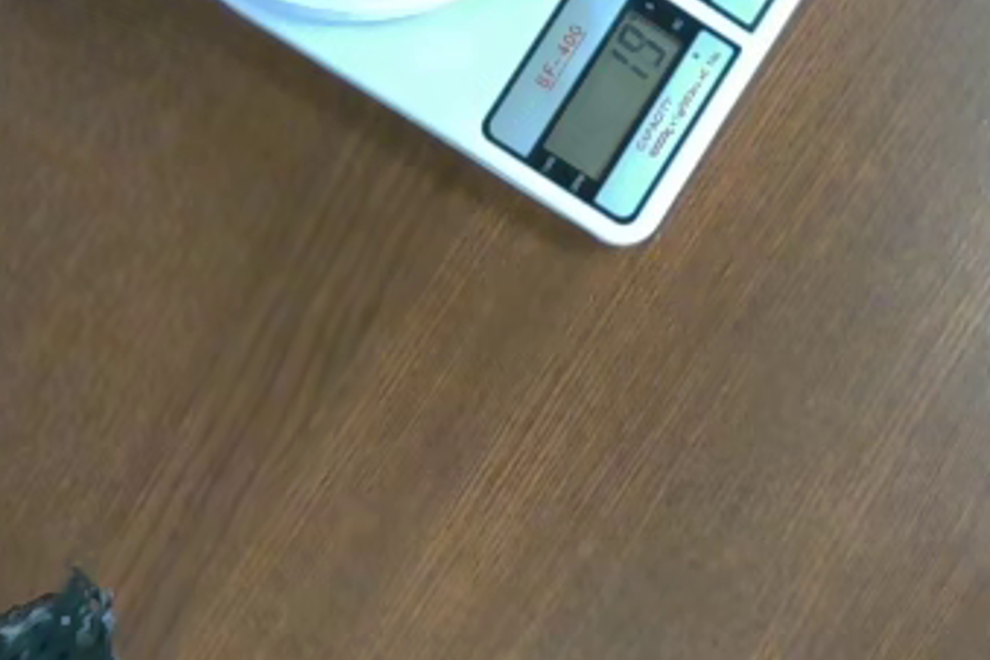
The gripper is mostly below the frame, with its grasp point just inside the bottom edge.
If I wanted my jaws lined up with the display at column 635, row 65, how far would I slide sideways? right 0.021 m
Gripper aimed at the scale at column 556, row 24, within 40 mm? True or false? true
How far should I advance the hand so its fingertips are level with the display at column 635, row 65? approximately 0.230 m
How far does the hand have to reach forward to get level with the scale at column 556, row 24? approximately 0.233 m
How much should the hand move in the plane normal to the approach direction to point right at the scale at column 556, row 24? left 0.003 m, up 0.025 m
